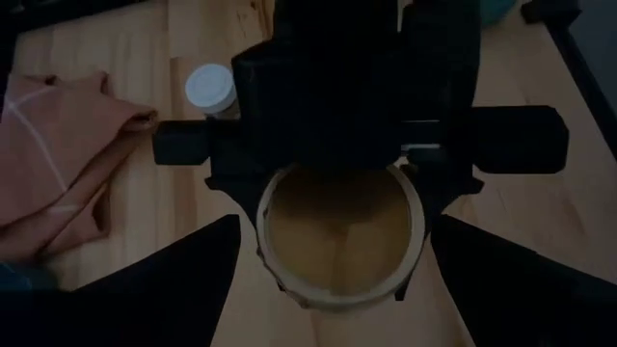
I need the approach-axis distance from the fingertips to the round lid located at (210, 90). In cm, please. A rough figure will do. around 19 centimeters
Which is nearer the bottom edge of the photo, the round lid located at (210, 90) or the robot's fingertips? the robot's fingertips
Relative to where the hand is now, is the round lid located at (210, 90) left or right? left
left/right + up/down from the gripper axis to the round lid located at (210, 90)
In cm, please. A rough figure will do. left 10 centimeters, then up 3 centimeters
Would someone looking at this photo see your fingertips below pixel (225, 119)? yes
